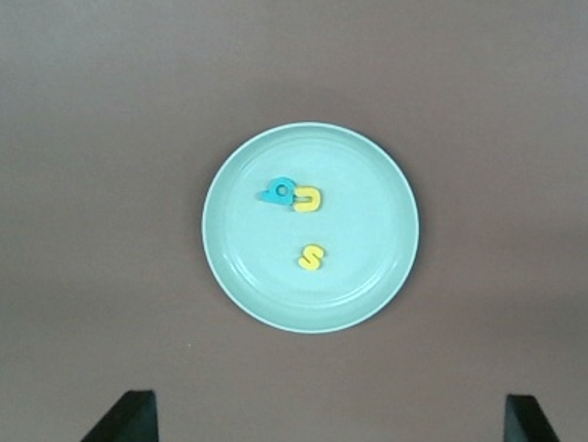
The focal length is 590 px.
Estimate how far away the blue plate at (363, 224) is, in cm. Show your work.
Real size ≈ 19.8 cm
Opposite edges: (203, 228), (418, 228)
Apparent size = 418 - 203 = 215 px
Distance from the camera = focal length × real size / apparent size = 590 × 19.8 / 215 = 54.3 cm
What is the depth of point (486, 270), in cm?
57.7
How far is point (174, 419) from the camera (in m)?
0.602
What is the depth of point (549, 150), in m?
0.558
